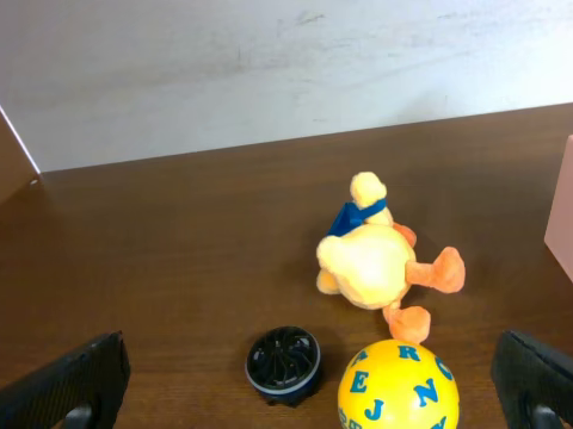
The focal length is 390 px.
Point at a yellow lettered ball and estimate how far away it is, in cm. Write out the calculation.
Location: (398, 389)
Endpoints: (340, 384), (455, 384)
Span in the image = 455 - 340 = 115 px
Actual span ~ 6.4 cm
Depth = focal length * actual span / span in the image = 390 * 6.4 / 115 = 21.7 cm
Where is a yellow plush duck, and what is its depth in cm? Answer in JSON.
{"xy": [371, 269], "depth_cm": 28.5}
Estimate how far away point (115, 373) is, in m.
0.090
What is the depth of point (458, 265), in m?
0.270
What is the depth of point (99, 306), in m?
0.371
